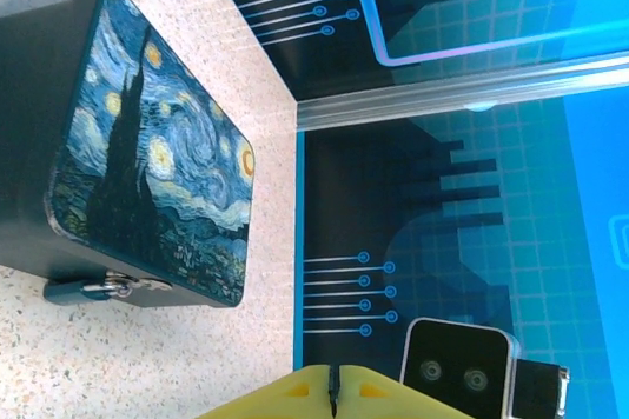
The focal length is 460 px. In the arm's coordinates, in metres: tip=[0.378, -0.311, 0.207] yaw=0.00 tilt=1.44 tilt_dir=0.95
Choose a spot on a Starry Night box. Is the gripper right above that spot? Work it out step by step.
Starry Night box: pixel (101, 171)
Spot straight below the gripper: left of the image
Gap right in the image ≈ 0.044 m
Gap up in the image ≈ 0.099 m
Image right, in the arm's axes = (cos(yaw), sin(yaw)) = (cos(0.00), sin(0.00)) = (1.000, 0.000)
Image up, in the arm's axes = (-sin(yaw), cos(yaw)) = (0.000, 1.000)
Move = gap right × image right + gap up × image up = 0.044 × (1.000, 0.000) + 0.099 × (0.000, 1.000) = (0.044, 0.099) m
Goal = tip + move = (0.378, -0.311) + (0.044, 0.099) = (0.422, -0.212) m
Distance to move = √(0.044² + 0.099²) = 0.108 m
Lined up (within 0.02 m)? 0.108 ≥ 0.02, so no
